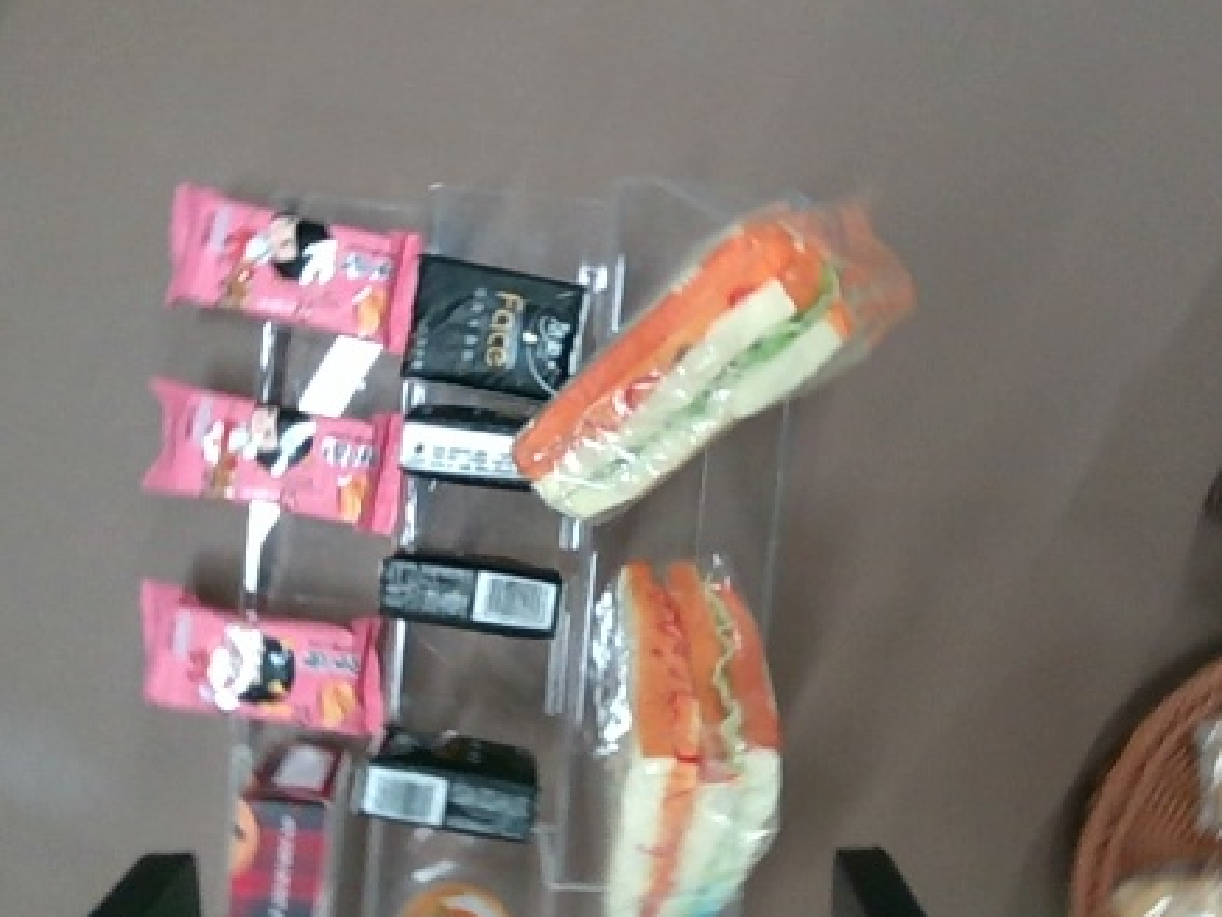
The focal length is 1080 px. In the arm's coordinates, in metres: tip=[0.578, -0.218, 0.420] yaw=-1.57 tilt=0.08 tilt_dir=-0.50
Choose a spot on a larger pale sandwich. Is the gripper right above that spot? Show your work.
Larger pale sandwich: pixel (694, 742)
Spot straight below the gripper: (547, 582)
Error right in the picture ~ 0.047 m
Error up in the picture ~ -0.037 m
Picture right, in the arm's axes = (cos(yaw), sin(yaw)) = (cos(-1.57), sin(-1.57)) = (0.001, -1.000)
Picture up, in the arm's axes = (-sin(yaw), cos(yaw)) = (1.000, 0.001)
Move = error right * picture right + error up * picture up = 0.047 * (0.001, -1.000) + (-0.037) * (1.000, 0.001) = (-0.037, -0.047) m
Goal = tip + move = (0.578, -0.218) + (-0.037, -0.047) = (0.541, -0.265) m
Length of the move = sqrt((-0.037)**2 + (-0.047)**2) = 0.060 m
Lined up (within 0.02 m)? 0.060 >= 0.02, so no
